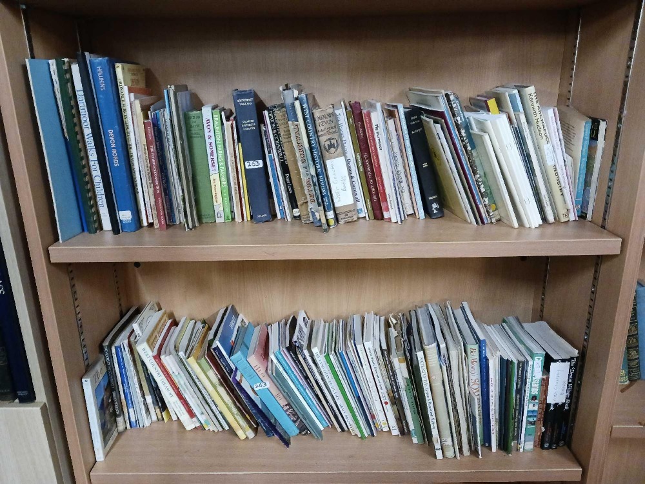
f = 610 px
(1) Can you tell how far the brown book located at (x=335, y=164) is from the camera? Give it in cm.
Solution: 103.7 cm
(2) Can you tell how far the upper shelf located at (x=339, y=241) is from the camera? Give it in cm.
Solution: 98.8 cm
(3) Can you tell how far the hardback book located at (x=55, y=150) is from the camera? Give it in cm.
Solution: 97.2 cm
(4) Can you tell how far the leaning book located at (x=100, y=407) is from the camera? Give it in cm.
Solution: 113.2 cm
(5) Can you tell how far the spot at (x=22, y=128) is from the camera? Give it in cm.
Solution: 92.4 cm
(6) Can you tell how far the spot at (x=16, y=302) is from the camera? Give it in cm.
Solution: 99.3 cm
